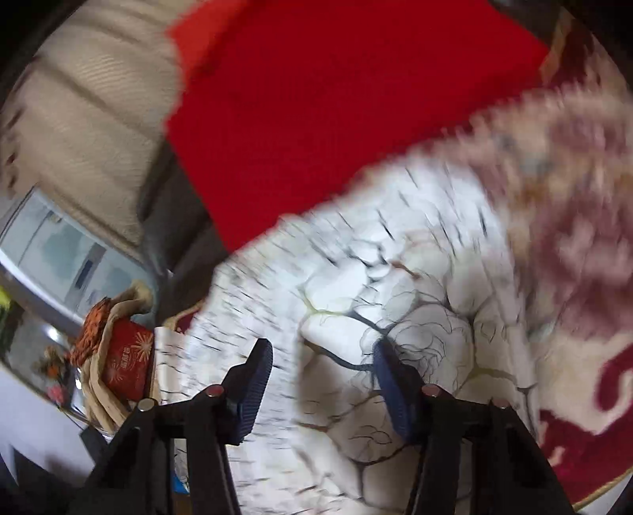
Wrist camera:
Query: Depth comparison between the spot at pixel (169, 127) and the flat red cloth at (336, 99): which is farther? If it isn't there, say unknown.
Result: The spot at pixel (169, 127)
Query: The spot at pixel (207, 240) vs the spot at pixel (344, 105), which is nearer the lens?
Result: The spot at pixel (344, 105)
Query: Is it the case that the spot at pixel (316, 184) is closer to the camera than the spot at pixel (128, 226)? (yes/no)
Result: Yes
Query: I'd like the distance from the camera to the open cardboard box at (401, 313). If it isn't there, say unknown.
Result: unknown
